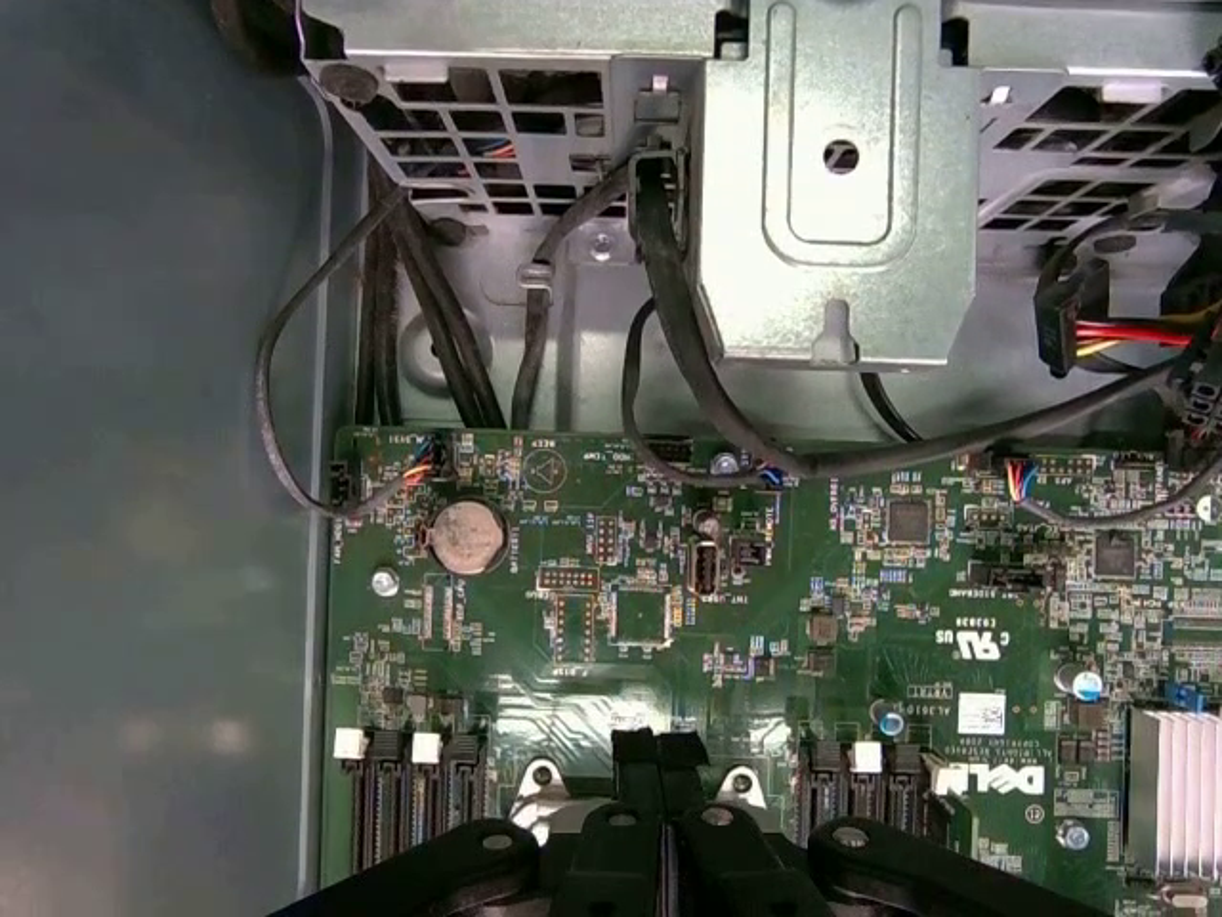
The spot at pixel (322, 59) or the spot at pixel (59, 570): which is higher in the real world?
the spot at pixel (59, 570)
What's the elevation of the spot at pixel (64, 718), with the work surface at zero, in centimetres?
2.2 cm
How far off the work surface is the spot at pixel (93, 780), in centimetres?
1.5 cm
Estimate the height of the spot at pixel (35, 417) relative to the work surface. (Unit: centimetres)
3.0 cm
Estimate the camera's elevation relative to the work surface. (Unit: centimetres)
13.3 cm
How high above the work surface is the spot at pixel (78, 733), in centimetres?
1.9 cm
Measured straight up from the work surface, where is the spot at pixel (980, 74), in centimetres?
0.0 cm
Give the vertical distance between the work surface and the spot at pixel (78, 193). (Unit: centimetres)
2.4 cm
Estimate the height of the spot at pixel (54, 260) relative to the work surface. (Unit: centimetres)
2.8 cm
